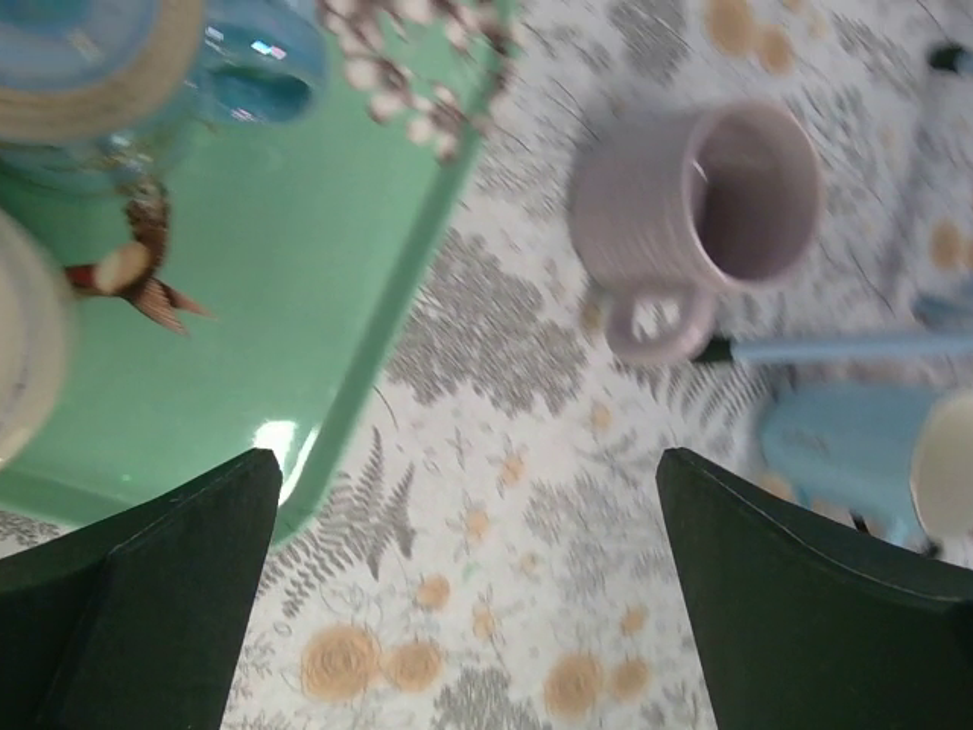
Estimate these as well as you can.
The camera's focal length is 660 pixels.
Q1. Locate the light blue mug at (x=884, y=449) first; is the tray at (x=315, y=201) on its left or right side in the image?
A1. Left

Q2. In the wrist camera image, which vertical direction is the tray at (x=315, y=201) from the light blue mug? Reply with down or up.
A2. Up

